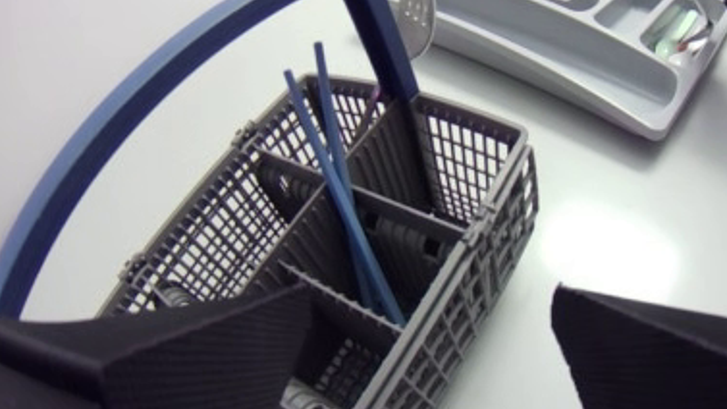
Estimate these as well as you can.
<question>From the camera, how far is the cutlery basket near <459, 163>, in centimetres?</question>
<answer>23.6 centimetres</answer>
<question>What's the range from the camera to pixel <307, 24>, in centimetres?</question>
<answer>55.9 centimetres</answer>
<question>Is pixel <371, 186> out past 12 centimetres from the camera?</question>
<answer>yes</answer>
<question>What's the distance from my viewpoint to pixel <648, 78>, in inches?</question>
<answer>12.6 inches</answer>
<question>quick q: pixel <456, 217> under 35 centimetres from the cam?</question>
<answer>yes</answer>
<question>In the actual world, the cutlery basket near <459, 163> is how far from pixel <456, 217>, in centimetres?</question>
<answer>5.1 centimetres</answer>
